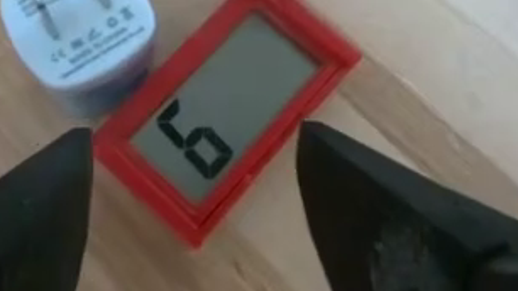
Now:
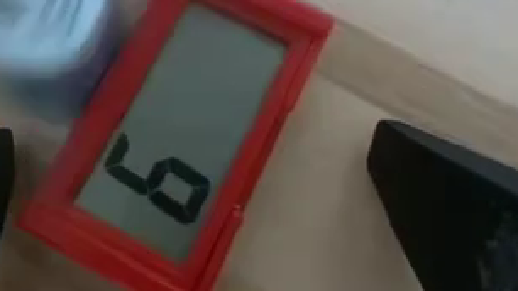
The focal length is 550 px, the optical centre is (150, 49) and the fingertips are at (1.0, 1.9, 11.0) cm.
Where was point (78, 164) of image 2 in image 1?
[139, 115]
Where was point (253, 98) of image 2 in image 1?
[282, 99]
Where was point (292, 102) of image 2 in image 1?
[310, 110]
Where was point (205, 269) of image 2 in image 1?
[212, 214]
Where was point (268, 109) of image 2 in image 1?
[291, 110]
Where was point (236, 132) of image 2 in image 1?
[262, 120]
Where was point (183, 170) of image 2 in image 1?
[215, 138]
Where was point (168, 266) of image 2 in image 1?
[186, 204]
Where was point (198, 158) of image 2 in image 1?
[228, 132]
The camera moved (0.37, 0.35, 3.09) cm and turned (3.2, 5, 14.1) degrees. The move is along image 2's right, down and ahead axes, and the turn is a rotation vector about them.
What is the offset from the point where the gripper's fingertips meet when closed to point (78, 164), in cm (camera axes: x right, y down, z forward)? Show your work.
Same point in image 1: (139, 115)
Lens distortion: small
With the camera's turn undone = (139, 115) rotated by (-3.2, -5, -14.1) degrees = (111, 153)
Disparity in x = 111 - 78 = 33 px
Pixels from centre = 111 - 150 = -39 px
Depth = (focal length * move right - pixels from centre * move ahead) / disparity = (550 * 0.37 - (-39) * 3.09) / 33 = (203.5 - (-120.51)) / 33 = 324.01 / 33 = 9.8 cm
Right of the camera = (x - centre x) * depth / focal length = (78 - 150) * 9.8 / 550 = -1.3 cm
Down from the camera = (y - centre y) * depth / focal length = (164 - 49) * 9.8 / 550 = 2.0 cm
Offset = (right, down, depth) - fingertips = (-1.3, 2.0, 9.8) - (1.0, 1.9, 11.0) = (-2.3, 0.1, -1.2) cm
Would the fingertips close on that exact spot? maybe
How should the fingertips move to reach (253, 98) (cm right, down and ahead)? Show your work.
Same point in image 1: (282, 99)
Lens distortion: small
With the camera's turn undone = (282, 99) rotated by (-3.2, -5, -14.1) degrees = (245, 101)
Disparity in x = 245 - 253 = -8 px, too small to triangulate
Depth: about 10.2 cm
Right of the camera = (x - centre x) * depth / focal length = (253 - 150) * 10.2 / 550 = 1.9 cm
Down from the camera = (y - centre y) * depth / focal length = (98 - 49) * 10.2 / 550 = 0.9 cm
Offset = (right, down, depth) - fingertips = (1.9, 0.9, 10.2) - (1.0, 1.9, 11.0) = (0.9, -1.0, -0.8) cm
Would the fingertips close on that exact spot? maybe
